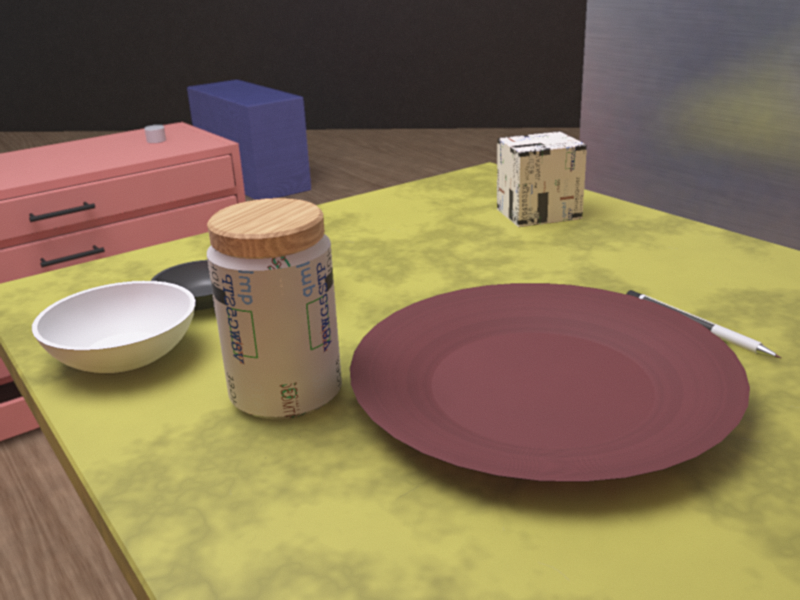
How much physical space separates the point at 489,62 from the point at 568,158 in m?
3.181

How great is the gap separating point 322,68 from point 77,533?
117.93 inches

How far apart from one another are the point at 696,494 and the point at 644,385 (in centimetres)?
10.3

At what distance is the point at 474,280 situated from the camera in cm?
67.7

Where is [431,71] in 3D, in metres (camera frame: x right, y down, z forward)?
(0.152, -1.106, 3.840)

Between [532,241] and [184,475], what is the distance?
16.72 inches

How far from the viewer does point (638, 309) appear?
1.882 feet

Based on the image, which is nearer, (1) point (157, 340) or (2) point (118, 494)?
(2) point (118, 494)

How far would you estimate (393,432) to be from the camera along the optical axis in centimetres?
44.0

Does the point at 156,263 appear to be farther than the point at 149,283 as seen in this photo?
Yes

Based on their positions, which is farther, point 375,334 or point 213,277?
point 375,334

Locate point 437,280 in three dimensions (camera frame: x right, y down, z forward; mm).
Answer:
(32, -17, 680)

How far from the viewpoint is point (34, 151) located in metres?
1.779

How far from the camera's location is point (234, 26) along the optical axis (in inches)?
152.82

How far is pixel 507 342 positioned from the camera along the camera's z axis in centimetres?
56.5

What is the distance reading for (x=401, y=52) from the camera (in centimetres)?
382.2

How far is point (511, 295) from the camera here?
1.988 ft
